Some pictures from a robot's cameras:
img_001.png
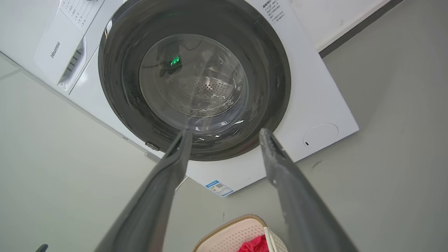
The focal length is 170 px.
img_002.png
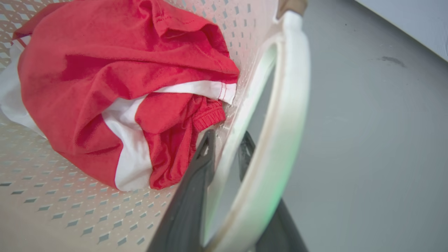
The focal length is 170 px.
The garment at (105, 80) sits 6.0 in from the camera.
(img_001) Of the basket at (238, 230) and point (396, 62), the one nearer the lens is the basket at (238, 230).
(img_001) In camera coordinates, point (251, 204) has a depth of 28.5 in.
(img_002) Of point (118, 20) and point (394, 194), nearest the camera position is point (118, 20).
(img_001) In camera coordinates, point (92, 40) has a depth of 16.8 in.
